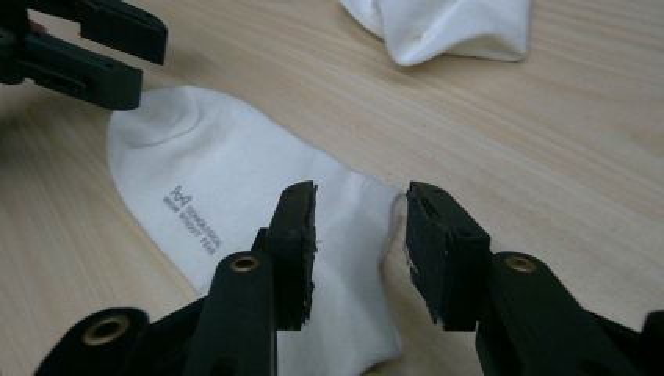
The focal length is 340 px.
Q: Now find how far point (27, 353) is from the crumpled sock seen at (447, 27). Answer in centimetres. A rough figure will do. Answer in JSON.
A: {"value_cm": 24}
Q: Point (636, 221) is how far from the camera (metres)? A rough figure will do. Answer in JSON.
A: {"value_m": 0.12}
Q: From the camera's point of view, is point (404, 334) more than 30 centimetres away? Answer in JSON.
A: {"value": false}
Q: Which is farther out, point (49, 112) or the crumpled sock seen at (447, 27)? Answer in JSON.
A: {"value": "point (49, 112)"}
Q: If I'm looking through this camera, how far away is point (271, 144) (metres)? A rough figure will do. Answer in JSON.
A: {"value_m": 0.17}
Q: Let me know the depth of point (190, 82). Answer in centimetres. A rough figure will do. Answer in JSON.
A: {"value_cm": 21}
